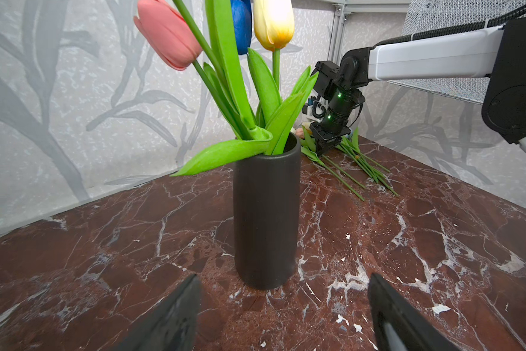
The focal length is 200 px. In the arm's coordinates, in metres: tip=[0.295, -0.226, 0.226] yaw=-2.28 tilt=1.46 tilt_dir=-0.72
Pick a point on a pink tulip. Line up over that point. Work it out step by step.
Pink tulip: at (160, 23)
Going straight down, the gripper lands: below the image
Gap right in the image ≈ -0.092 m
Gap up in the image ≈ 0.128 m
Image right, in the arm's axes = (cos(yaw), sin(yaw)) = (cos(-2.28), sin(-2.28)) = (-0.651, -0.759)
Image up, in the arm's axes = (-sin(yaw), cos(yaw)) = (0.759, -0.651)
Move = gap right * image right + gap up * image up = -0.092 * (-0.651, -0.759) + 0.128 * (0.759, -0.651) = (0.157, -0.013) m
Goal = tip + move = (0.295, -0.226) + (0.157, -0.013) = (0.452, -0.239) m
Distance to move = sqrt(0.157^2 + (-0.013)^2) = 0.158 m
Already lined up (within 0.02 m)? 0.158 >= 0.02, so no
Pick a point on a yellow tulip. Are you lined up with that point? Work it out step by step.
Yellow tulip: at (274, 23)
Going straight down, the gripper lands: below the image
Gap right in the image ≈ -0.010 m
Gap up in the image ≈ 0.143 m
Image right, in the arm's axes = (cos(yaw), sin(yaw)) = (cos(-2.28), sin(-2.28)) = (-0.651, -0.759)
Image up, in the arm's axes = (-sin(yaw), cos(yaw)) = (0.759, -0.651)
Move = gap right * image right + gap up * image up = -0.010 * (-0.651, -0.759) + 0.143 * (0.759, -0.651) = (0.115, -0.086) m
Goal = tip + move = (0.295, -0.226) + (0.115, -0.086) = (0.410, -0.312) m
Distance to move = sqrt(0.115^2 + (-0.086)^2) = 0.144 m
Lined up (within 0.02 m)? 0.144 >= 0.02, so no
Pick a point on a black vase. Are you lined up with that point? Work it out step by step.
Black vase: at (265, 175)
Going straight down, the gripper lands: below the image
Gap right in the image ≈ -0.014 m
Gap up in the image ≈ 0.115 m
Image right, in the arm's axes = (cos(yaw), sin(yaw)) = (cos(-2.28), sin(-2.28)) = (-0.651, -0.759)
Image up, in the arm's axes = (-sin(yaw), cos(yaw)) = (0.759, -0.651)
Move = gap right * image right + gap up * image up = -0.014 * (-0.651, -0.759) + 0.115 * (0.759, -0.651) = (0.096, -0.064) m
Goal = tip + move = (0.295, -0.226) + (0.096, -0.064) = (0.391, -0.290) m
Distance to move = sqrt(0.096^2 + (-0.064)^2) = 0.115 m
Lined up (within 0.02 m)? 0.115 >= 0.02, so no
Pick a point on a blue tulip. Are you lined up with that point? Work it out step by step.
Blue tulip: at (240, 4)
Going straight down, the gripper lands: below the image
Gap right in the image ≈ -0.040 m
Gap up in the image ≈ 0.168 m
Image right, in the arm's axes = (cos(yaw), sin(yaw)) = (cos(-2.28), sin(-2.28)) = (-0.651, -0.759)
Image up, in the arm's axes = (-sin(yaw), cos(yaw)) = (0.759, -0.651)
Move = gap right * image right + gap up * image up = -0.040 * (-0.651, -0.759) + 0.168 * (0.759, -0.651) = (0.154, -0.079) m
Goal = tip + move = (0.295, -0.226) + (0.154, -0.079) = (0.449, -0.305) m
Distance to move = sqrt(0.154^2 + (-0.079)^2) = 0.173 m
Lined up (within 0.02 m)? 0.173 >= 0.02, so no
